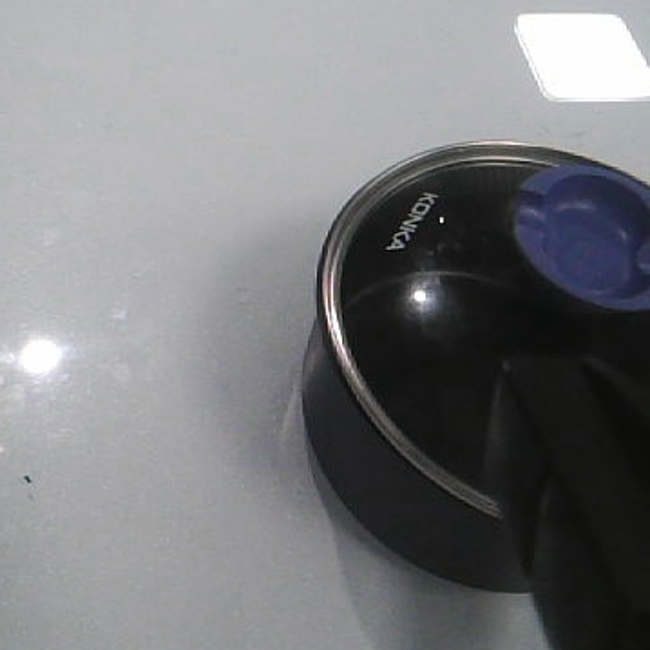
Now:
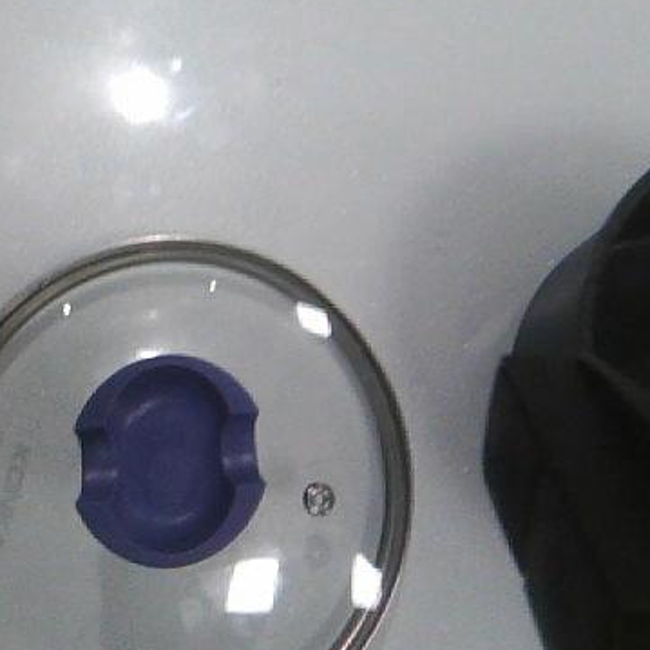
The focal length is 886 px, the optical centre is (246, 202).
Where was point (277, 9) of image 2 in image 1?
[98, 142]
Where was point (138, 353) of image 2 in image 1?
out of view
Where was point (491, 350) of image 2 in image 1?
[289, 371]
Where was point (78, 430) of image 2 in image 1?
out of view
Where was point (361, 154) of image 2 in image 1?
[172, 238]
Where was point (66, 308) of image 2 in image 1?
out of view
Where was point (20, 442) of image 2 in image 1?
out of view
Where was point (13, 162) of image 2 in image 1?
out of view
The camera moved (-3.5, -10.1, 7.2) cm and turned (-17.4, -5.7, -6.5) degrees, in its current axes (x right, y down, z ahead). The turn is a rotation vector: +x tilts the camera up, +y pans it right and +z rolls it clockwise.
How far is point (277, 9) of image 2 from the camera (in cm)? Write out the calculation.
In image 1: (98, 142)
Lens distortion: small
Without the rotation = (98, 142) rotated by (17.4, 5.7, 6.5) degrees = (205, -153)
Disparity in y = -153 - 9 = -162 px
Pixels from centre = -153 - 202 = -355 px
Depth = (focal length * move down - pixels from centre * move ahead) / disparity = (886 * (-10.1) - (-355) * 7.2) / (-162) = (-8948.6 - (-2556)) / (-162) = -6392.6 / (-162) = 39.5 cm
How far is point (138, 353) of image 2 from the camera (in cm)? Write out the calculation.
In image 1: out of view, so can't triangulate
Estimated depth ~ 33.6 cm
